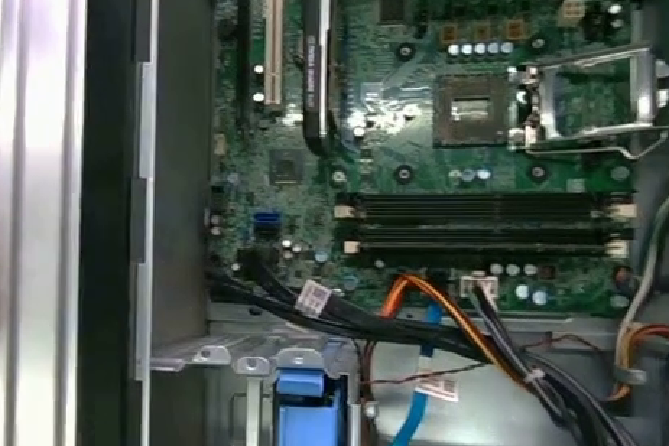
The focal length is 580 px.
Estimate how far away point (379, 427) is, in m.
0.360
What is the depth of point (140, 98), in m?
0.217
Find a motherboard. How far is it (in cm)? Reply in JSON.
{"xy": [435, 81], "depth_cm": 33.9}
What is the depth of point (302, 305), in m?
0.288
